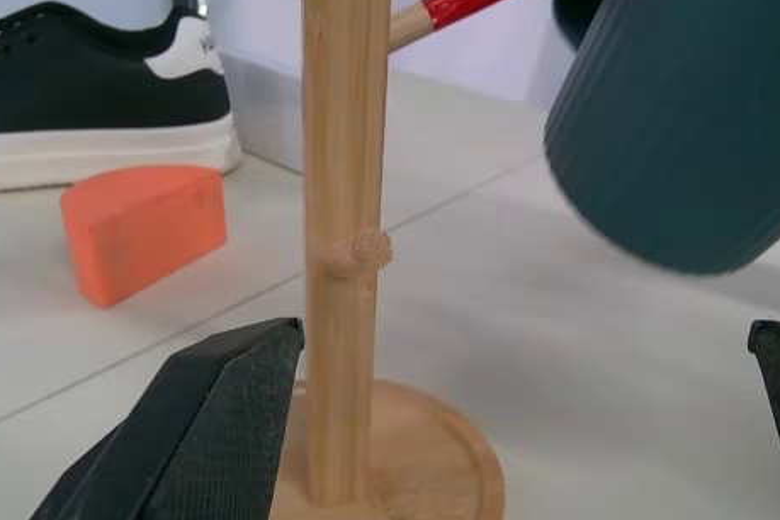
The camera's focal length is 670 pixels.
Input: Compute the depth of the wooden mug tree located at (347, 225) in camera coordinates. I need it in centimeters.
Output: 18.2 centimeters
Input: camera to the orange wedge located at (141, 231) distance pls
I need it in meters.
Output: 0.356 meters
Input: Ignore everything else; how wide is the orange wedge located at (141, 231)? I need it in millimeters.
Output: 65 millimeters
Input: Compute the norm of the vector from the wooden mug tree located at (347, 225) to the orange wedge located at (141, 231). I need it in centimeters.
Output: 22.5 centimeters
